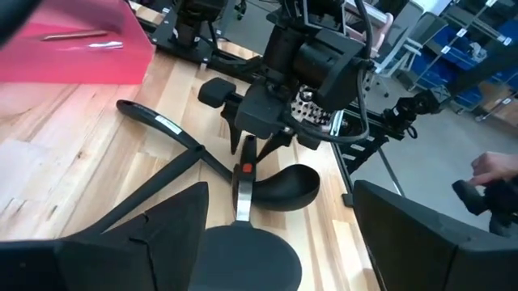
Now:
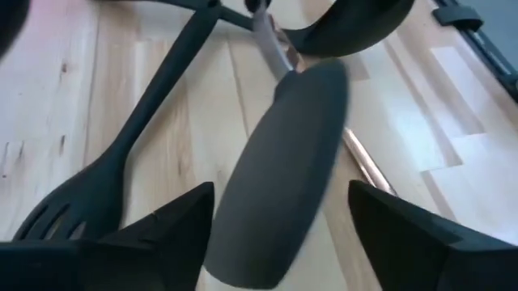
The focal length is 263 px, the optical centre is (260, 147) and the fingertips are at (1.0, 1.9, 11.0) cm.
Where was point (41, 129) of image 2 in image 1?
[42, 195]
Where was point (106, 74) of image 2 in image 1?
[107, 169]
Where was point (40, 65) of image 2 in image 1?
[63, 147]
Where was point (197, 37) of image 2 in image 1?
[180, 169]
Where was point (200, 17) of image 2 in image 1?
[187, 155]
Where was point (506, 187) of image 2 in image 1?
out of view
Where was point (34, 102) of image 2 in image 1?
[47, 173]
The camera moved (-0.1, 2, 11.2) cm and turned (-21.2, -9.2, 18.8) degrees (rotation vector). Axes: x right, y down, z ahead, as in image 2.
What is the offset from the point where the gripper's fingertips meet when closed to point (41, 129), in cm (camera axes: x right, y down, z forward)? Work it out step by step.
In image 1: (42, 195)
Lens distortion: small
Without the rotation = (42, 195) rotated by (21.2, 9.2, -18.8) degrees = (119, 151)
Disparity in x = 119 - 41 = 78 px
Pixels from centre = 119 - 260 = -141 px
Depth = (focal length * move right - pixels from centre * move ahead) / disparity = (263 * (-0.1) - (-141) * 11.2) / 78 = (-26.3 - (-1579.2)) / 78 = 1552.9 / 78 = 19.9 cm
Right of the camera ~ -16.8 cm
Down from the camera ~ -1.4 cm
Offset = (right, down, depth) - fingertips = (-16.8, -1.4, 19.9) - (1.0, 1.9, 11.0) = (-17.8, -3.3, 8.9) cm
Between the fingers? no
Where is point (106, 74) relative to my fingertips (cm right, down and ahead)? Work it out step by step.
In image 1: (107, 169)
Lens distortion: small
Without the rotation = (107, 169) rotated by (21.2, 9.2, -18.8) degrees = (157, 113)
Disparity in x = 157 - 106 = 51 px
Pixels from centre = 157 - 260 = -103 px
Depth = (focal length * move right - pixels from centre * move ahead) / disparity = (263 * (-0.1) - (-103) * 11.2) / 51 = (-26.3 - (-1153.6)) / 51 = 1127.3 / 51 = 22.1 cm
Right of the camera ~ -13.2 cm
Down from the camera ~ -6.2 cm
Offset = (right, down, depth) - fingertips = (-13.2, -6.2, 22.1) - (1.0, 1.9, 11.0) = (-14.2, -8.1, 11.1) cm
Between the fingers? no
